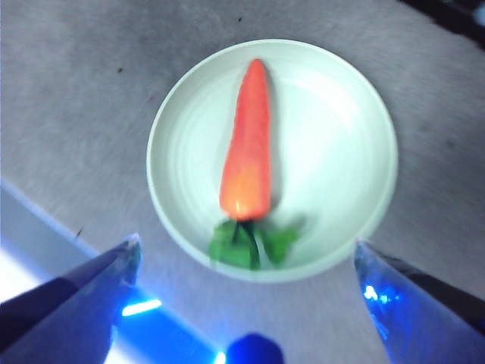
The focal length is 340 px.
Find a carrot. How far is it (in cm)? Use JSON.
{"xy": [246, 174], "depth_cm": 25.6}
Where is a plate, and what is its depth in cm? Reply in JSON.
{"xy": [334, 148], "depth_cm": 28.8}
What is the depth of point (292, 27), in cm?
31.1
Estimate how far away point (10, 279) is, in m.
0.31
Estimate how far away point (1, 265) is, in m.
0.31
